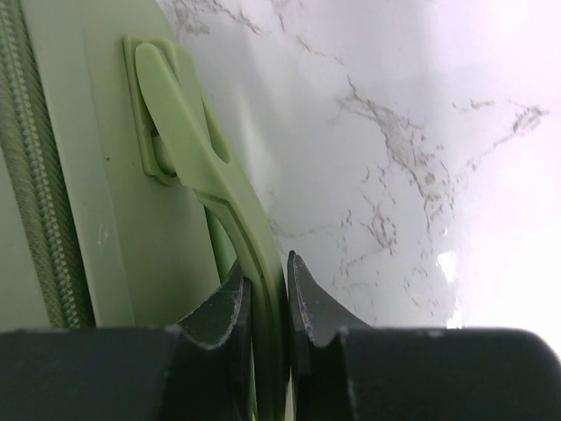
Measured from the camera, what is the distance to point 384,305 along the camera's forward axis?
17.4 centimetres

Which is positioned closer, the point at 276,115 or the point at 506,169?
the point at 506,169

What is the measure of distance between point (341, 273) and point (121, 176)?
0.12 metres

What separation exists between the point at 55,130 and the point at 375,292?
0.487 feet

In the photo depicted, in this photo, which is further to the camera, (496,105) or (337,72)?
(337,72)

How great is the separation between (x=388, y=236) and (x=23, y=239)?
0.465 ft

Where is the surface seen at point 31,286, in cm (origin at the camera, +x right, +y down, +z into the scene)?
(-6.2, 1.9, 8.6)

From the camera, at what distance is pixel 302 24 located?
0.17 meters

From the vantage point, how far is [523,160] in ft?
0.47

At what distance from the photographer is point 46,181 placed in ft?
0.28

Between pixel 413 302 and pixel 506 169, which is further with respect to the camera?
pixel 413 302

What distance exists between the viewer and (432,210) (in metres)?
0.16

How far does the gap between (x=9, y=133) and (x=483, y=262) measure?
0.18m

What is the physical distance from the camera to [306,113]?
174 mm

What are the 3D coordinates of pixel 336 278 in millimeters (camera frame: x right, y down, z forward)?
(29, 35, 181)

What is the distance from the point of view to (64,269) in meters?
0.09

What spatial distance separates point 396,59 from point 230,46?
84 mm

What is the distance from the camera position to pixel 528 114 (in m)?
0.14

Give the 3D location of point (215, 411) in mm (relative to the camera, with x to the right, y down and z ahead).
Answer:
(-11, 34, 58)

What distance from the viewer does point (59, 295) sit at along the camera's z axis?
0.288ft

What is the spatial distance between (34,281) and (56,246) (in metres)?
0.01
